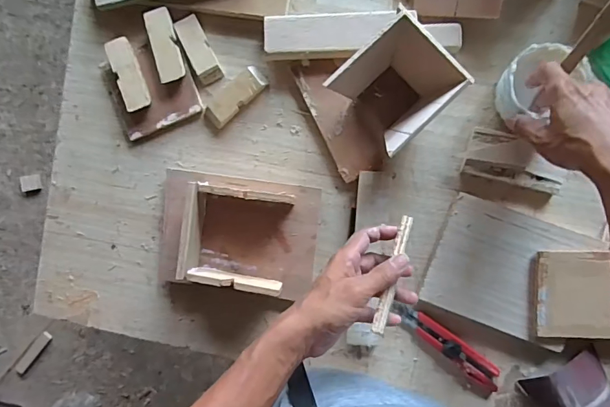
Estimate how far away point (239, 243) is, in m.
0.506
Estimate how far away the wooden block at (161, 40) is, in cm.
55.7
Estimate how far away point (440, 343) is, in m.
0.537
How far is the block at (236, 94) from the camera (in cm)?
55.9
